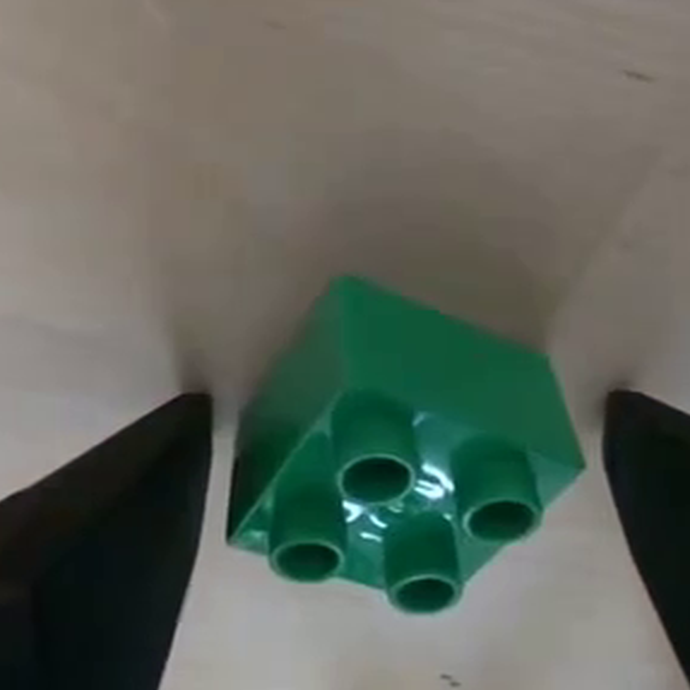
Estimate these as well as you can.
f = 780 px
Prompt: Please check if the green block's width goes beyond 0.059 meters. Answer in JSON.
Response: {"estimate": false}

Prompt: what depth is the green block at
(Unit: m) Answer in JSON.
Response: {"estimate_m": 0.084}

